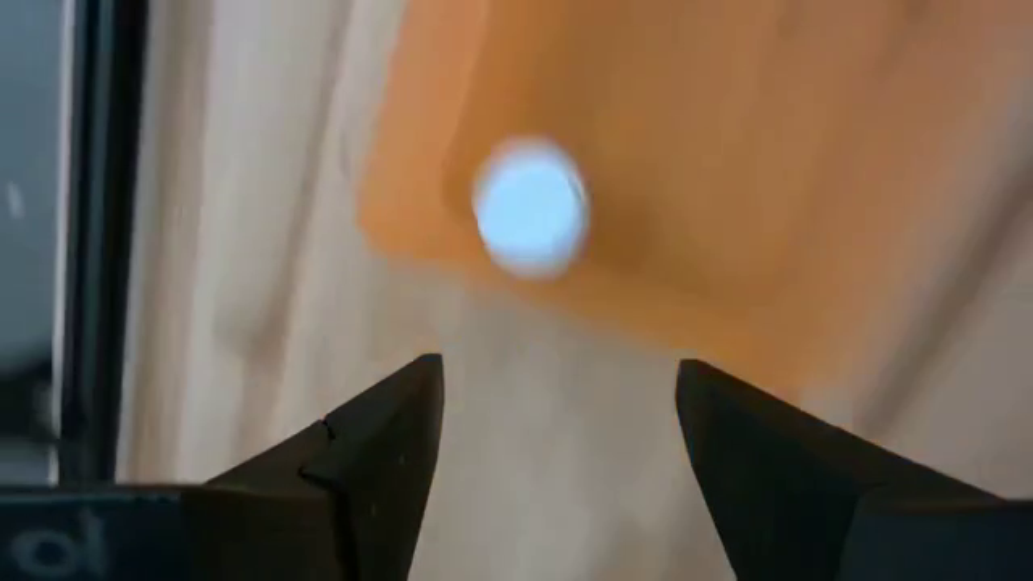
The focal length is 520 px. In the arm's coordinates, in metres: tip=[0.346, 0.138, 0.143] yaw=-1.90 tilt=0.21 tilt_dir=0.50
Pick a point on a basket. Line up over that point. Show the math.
Basket: at (710, 147)
Where the gripper would land: (591, 276)
Offset right in the picture ≈ 0.050 m
Offset up in the picture ≈ 0.057 m
Picture right, in the arm's axes = (cos(yaw), sin(yaw)) = (cos(-1.90), sin(-1.90)) = (-0.323, -0.946)
Picture up, in the arm's axes = (-sin(yaw), cos(yaw)) = (0.946, -0.323)
Move = offset right × picture right + offset up × picture up = 0.050 × (-0.323, -0.946) + 0.057 × (0.946, -0.323) = (0.038, -0.066) m
Goal = tip + move = (0.346, 0.138) + (0.038, -0.066) = (0.384, 0.072) m
Distance to move = √(0.038² + (-0.066)²) = 0.076 m
Lined up to begin with (within 0.02 m)? 0.076 ≥ 0.02, so no
